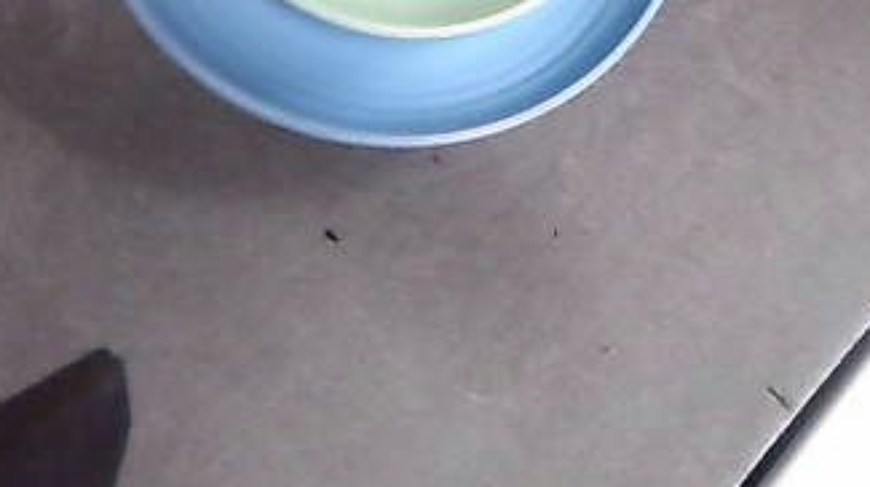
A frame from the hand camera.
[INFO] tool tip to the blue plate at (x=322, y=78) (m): 0.277
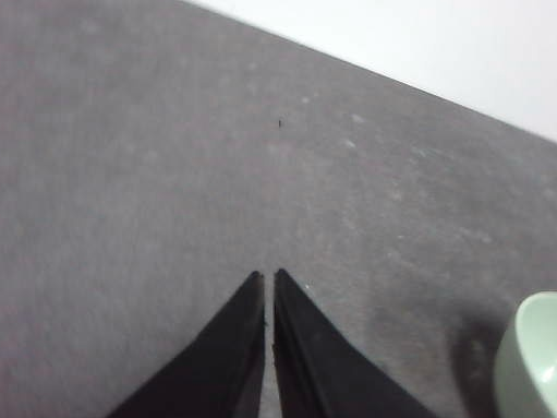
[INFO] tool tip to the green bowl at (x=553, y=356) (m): 0.272
